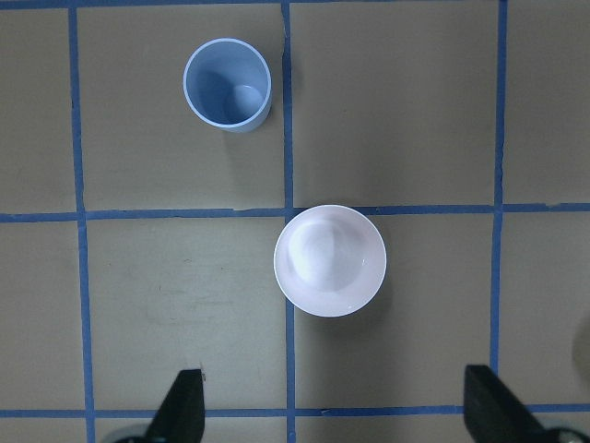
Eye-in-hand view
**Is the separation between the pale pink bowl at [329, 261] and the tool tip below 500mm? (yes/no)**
yes

